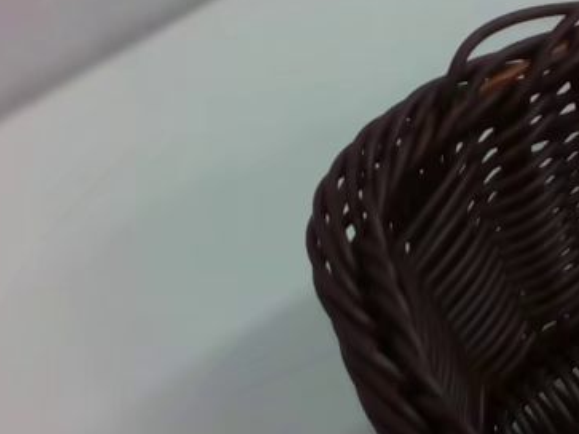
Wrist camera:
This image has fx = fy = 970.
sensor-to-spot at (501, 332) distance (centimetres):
30.9
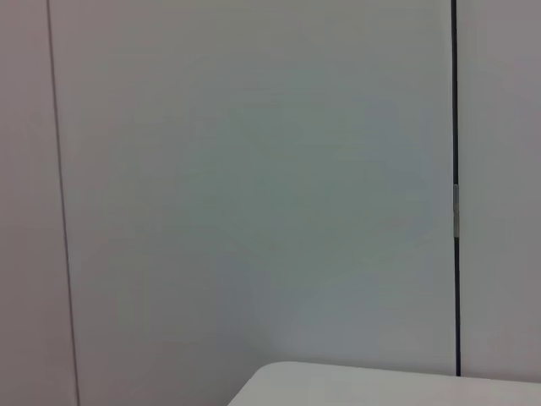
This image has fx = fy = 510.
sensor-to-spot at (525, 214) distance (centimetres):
41.9
